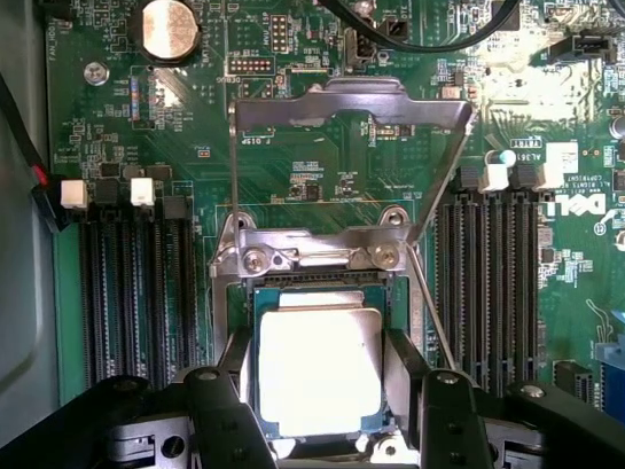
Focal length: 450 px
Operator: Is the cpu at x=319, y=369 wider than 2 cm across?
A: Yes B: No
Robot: A
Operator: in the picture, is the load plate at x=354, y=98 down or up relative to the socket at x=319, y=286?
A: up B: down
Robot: A
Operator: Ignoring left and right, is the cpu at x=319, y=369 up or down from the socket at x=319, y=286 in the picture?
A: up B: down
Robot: B
